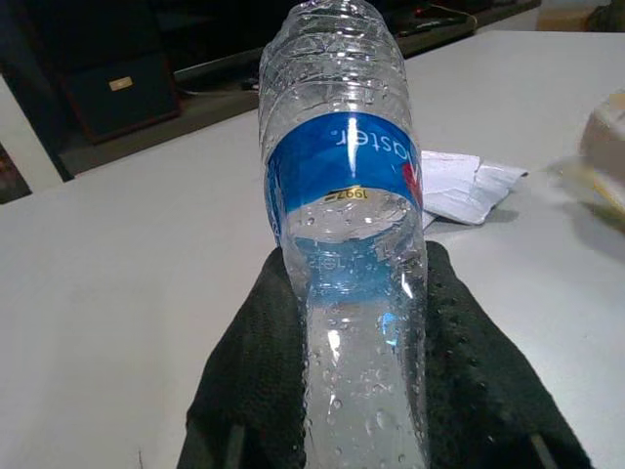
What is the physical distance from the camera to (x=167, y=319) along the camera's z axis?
0.893 ft

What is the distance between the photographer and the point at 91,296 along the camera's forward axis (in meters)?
0.30

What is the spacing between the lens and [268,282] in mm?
80

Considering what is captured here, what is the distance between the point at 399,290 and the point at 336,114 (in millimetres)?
48

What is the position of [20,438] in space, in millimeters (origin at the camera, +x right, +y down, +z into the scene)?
(-163, 111, 212)

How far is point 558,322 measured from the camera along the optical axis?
0.22m

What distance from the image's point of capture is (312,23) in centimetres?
12.3

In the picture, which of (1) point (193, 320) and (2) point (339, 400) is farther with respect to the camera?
(1) point (193, 320)

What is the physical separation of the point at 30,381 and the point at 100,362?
1.68 inches

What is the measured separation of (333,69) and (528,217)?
0.823 ft

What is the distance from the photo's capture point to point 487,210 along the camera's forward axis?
30.3cm

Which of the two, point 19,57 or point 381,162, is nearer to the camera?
point 381,162

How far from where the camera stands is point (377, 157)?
0.09 m

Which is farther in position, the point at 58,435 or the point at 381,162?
the point at 58,435

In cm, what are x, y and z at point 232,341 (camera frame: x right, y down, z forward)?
(-1.5, 1.8, 6.7)

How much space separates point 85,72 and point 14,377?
2.702 ft

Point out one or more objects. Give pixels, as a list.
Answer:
- bottle [344,209]

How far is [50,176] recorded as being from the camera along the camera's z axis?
0.87 m
